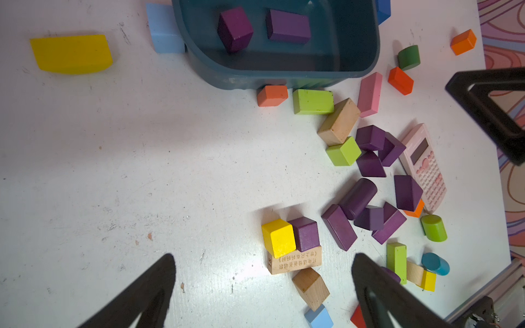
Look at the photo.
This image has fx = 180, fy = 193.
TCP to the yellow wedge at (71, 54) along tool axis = 12.2 centimetres.
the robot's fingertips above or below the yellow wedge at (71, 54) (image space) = Below.
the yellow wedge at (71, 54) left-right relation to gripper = Left.
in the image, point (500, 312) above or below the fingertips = Below.
